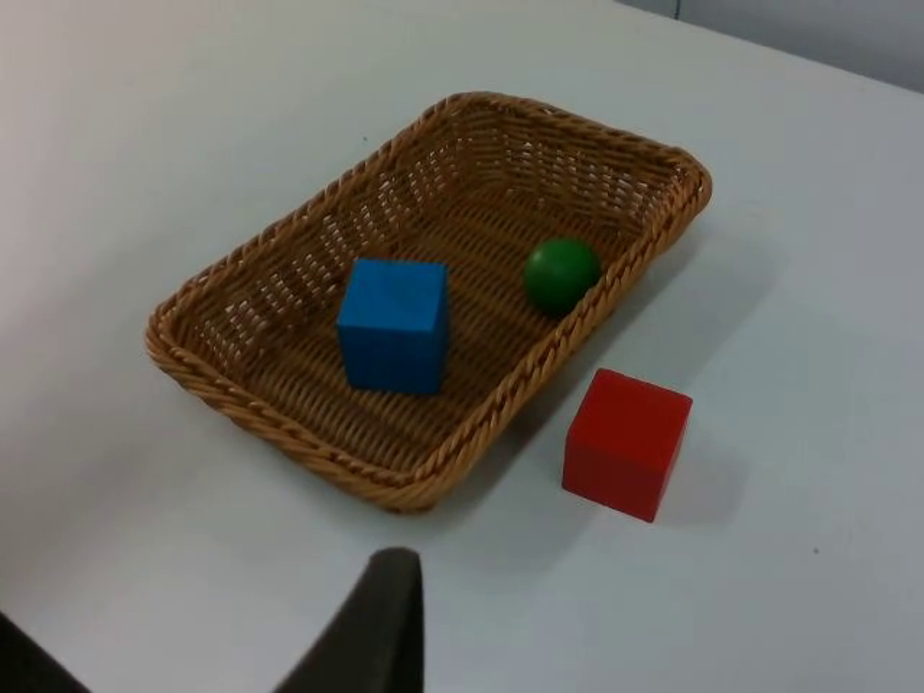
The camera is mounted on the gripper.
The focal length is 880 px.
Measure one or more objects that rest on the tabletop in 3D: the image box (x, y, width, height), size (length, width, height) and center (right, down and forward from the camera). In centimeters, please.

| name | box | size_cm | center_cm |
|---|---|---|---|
| red cube | [563, 370, 129, 153] | [5.0, 4.8, 4.9] | [8.2, 5.2, 44.2] |

